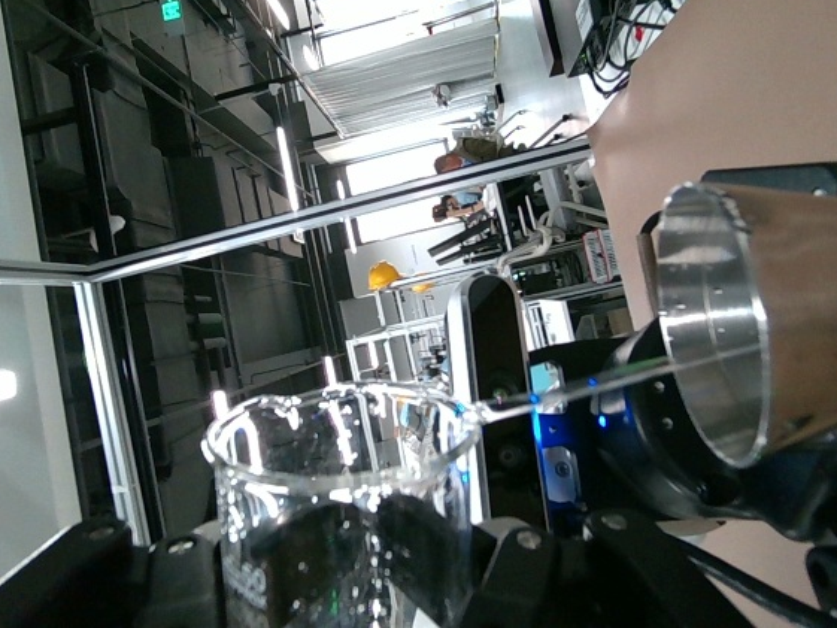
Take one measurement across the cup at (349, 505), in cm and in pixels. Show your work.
Actual span ≈ 4.3 cm
Opposite edges: (218, 505), (467, 505)
Apparent span = 467 − 218 = 249 px
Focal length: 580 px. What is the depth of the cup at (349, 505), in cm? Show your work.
Depth = focal length × actual span ÷ apparent span = 580 × 4.3 ÷ 249 = 10.0 cm
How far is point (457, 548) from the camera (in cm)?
9.9
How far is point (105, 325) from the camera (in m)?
1.301
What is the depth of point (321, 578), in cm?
9.1
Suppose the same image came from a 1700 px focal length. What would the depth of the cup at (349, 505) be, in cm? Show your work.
Depth = focal length × actual span ÷ apparent span = 1700 × 4.3 ÷ 249 = 29.4 cm
